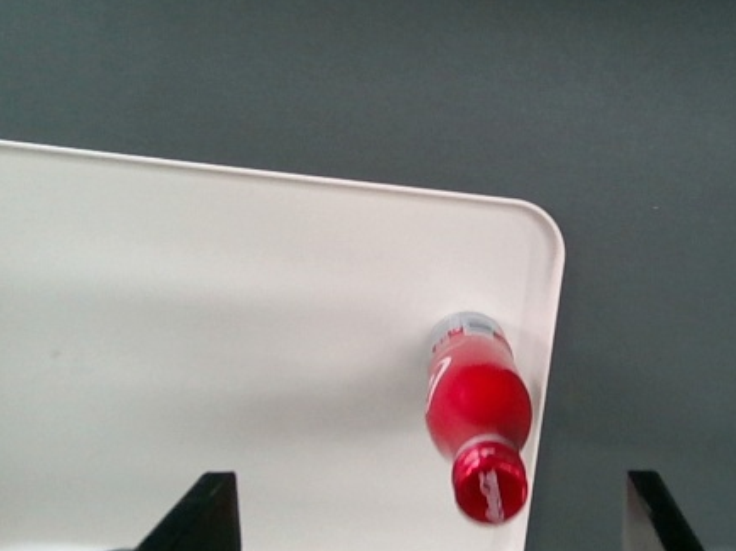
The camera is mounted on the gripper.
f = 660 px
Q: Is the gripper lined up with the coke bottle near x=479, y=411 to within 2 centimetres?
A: no
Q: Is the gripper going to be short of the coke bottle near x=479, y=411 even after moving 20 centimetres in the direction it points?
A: no
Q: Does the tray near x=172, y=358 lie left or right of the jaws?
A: left
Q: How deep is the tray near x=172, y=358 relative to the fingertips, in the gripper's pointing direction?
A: 252 millimetres
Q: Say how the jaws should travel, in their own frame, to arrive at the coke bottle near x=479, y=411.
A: right 15 millimetres, down 28 millimetres and forward 123 millimetres
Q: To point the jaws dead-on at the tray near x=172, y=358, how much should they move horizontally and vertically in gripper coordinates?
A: left 177 millimetres and down 43 millimetres
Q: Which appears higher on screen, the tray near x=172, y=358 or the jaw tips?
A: the tray near x=172, y=358
